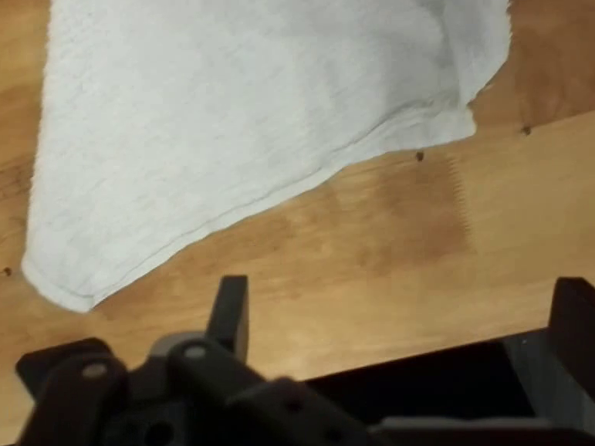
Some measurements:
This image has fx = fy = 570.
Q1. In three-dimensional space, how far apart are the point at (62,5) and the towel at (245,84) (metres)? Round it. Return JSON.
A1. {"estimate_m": 0.11}

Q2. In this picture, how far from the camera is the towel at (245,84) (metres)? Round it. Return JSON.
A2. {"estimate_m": 0.33}

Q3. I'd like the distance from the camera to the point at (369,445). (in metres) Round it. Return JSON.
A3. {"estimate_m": 0.08}

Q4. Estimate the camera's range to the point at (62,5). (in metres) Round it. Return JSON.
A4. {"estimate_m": 0.32}

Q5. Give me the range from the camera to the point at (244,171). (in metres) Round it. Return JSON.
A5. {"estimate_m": 0.36}

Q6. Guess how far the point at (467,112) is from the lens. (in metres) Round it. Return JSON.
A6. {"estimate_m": 0.33}

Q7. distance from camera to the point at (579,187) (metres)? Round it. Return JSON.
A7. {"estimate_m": 0.35}

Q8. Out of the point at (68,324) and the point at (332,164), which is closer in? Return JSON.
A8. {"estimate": "point at (332,164)"}

